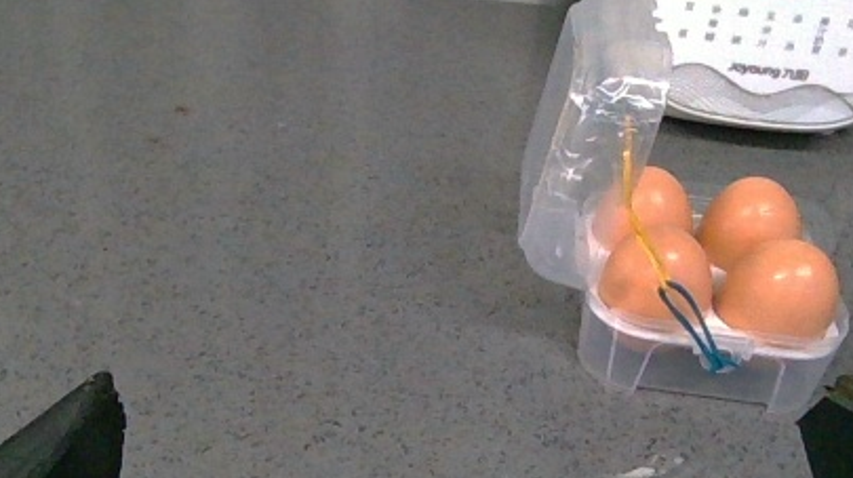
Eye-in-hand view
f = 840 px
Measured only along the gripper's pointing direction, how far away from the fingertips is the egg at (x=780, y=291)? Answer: About 178mm along the axis.
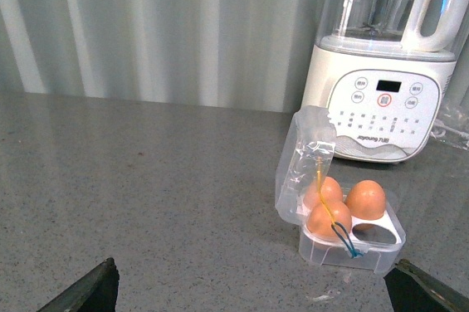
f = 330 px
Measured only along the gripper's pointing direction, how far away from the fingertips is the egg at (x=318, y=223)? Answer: About 188mm along the axis.
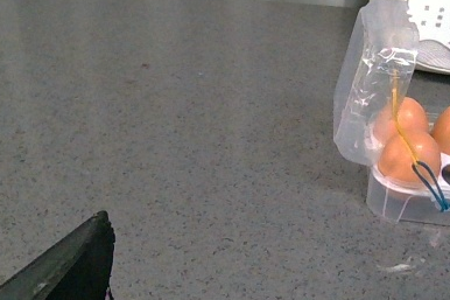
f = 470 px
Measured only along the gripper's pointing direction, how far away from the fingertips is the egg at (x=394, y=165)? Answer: About 187mm along the axis.
